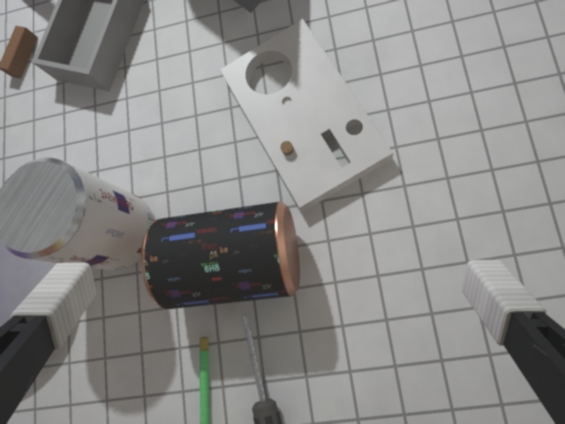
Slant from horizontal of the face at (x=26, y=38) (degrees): 89 deg
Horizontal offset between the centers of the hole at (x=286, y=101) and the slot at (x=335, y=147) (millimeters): 63 mm
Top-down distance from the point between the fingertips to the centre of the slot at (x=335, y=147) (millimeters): 124 mm
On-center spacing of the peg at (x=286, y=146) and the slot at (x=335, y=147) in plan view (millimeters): 41 mm
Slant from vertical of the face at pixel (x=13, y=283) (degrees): 90 deg
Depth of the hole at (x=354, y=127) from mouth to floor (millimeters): 12 mm
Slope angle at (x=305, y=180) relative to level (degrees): 0 deg
